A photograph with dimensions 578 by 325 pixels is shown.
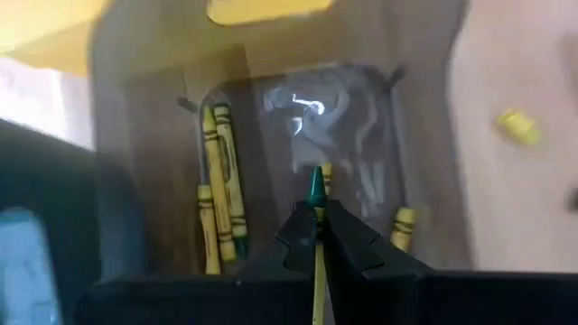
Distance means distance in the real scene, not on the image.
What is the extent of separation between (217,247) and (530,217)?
0.601 feet

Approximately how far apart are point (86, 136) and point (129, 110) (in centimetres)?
3.5

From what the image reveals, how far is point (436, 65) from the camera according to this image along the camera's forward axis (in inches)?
7.07

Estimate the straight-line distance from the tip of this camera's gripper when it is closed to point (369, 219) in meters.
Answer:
0.075

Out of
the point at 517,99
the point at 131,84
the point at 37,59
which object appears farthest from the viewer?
the point at 131,84

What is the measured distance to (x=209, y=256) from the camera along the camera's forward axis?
0.171 meters

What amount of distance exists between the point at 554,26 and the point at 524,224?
12.1 centimetres

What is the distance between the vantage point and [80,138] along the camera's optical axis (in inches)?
7.71

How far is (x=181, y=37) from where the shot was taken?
0.194 m

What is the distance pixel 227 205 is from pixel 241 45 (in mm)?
104

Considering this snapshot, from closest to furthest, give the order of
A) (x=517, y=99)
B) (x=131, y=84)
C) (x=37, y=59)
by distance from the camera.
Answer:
(x=37, y=59), (x=517, y=99), (x=131, y=84)

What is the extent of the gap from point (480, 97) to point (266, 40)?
13.7 cm

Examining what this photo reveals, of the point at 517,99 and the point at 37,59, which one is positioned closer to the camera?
the point at 37,59

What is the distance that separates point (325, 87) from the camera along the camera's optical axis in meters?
0.184

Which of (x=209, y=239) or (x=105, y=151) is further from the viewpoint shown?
(x=105, y=151)

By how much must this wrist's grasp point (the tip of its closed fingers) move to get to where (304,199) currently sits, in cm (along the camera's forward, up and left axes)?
(6.9, -0.2, 0.2)

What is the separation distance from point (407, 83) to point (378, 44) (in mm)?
31

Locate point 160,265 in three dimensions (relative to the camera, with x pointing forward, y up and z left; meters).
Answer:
(0.183, -0.064, 0.082)

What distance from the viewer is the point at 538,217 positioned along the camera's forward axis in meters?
0.166

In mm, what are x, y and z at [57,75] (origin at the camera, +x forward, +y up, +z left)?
(202, 63, 163)

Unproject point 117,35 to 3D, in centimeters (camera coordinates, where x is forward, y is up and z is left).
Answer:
(19.8, 8.8, 11.8)

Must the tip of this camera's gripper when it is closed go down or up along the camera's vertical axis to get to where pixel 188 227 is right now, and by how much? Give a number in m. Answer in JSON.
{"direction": "down", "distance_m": 0.021}

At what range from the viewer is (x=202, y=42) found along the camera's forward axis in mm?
193

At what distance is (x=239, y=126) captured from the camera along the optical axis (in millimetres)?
187

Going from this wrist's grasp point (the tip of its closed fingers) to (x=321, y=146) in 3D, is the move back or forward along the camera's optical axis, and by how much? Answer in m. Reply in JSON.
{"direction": "forward", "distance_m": 0.071}

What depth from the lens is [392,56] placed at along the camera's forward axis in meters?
0.183
